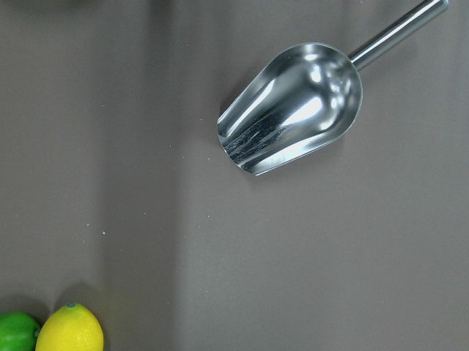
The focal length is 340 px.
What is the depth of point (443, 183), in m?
0.366
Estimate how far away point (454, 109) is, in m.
0.357
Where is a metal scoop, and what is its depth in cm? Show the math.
Pixel: (302, 102)
Endpoints: (303, 43), (360, 100)
Size in the image = sqrt((360 - 303)^2 + (100 - 43)^2) = 81 px
Real size: about 7.6 cm
Depth = focal length * real size / size in the image = 340 * 7.6 / 81 = 31.9 cm
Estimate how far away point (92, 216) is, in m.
0.374
